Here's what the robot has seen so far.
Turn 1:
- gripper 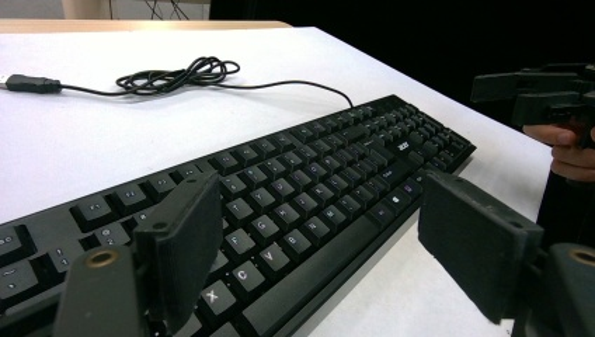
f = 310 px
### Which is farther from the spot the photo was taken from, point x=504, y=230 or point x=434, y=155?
Point x=434, y=155.

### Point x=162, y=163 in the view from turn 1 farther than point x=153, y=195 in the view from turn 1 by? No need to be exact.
About 5 cm.

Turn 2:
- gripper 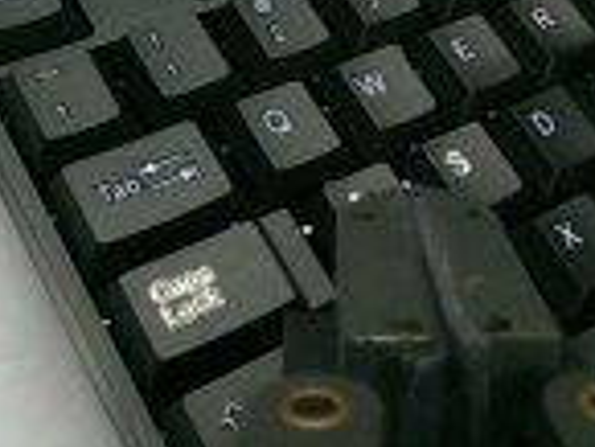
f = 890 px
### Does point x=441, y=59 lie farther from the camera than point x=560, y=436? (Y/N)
Y.

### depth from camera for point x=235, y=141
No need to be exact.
About 14 cm.

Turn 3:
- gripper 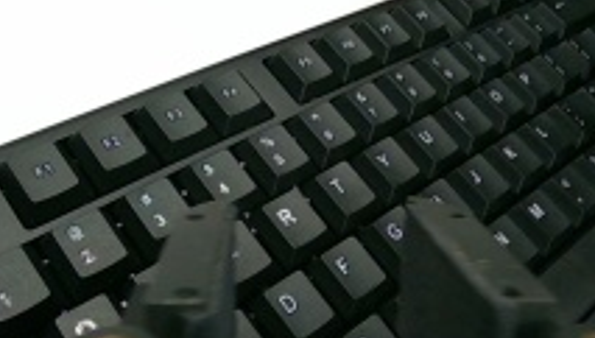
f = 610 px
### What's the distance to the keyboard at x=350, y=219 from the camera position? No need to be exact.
About 16 cm.

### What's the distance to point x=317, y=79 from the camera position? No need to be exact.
About 19 cm.

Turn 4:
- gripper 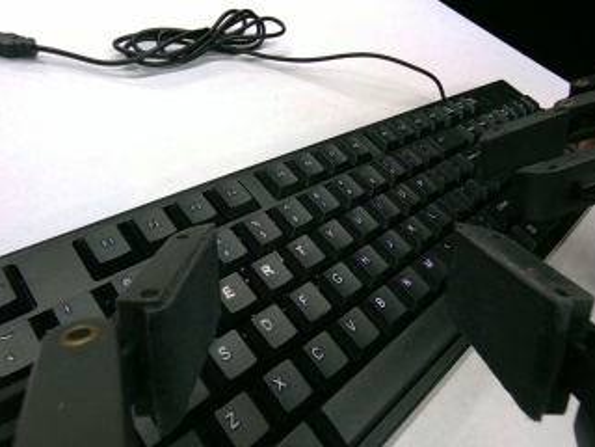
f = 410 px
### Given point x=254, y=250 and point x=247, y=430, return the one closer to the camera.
Point x=247, y=430.

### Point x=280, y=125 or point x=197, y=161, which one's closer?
Point x=197, y=161.

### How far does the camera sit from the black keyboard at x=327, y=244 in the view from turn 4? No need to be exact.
About 18 cm.

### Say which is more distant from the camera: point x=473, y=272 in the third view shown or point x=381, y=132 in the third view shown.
Point x=381, y=132 in the third view shown.

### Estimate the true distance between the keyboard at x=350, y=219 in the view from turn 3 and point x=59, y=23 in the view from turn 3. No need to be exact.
About 12 cm.

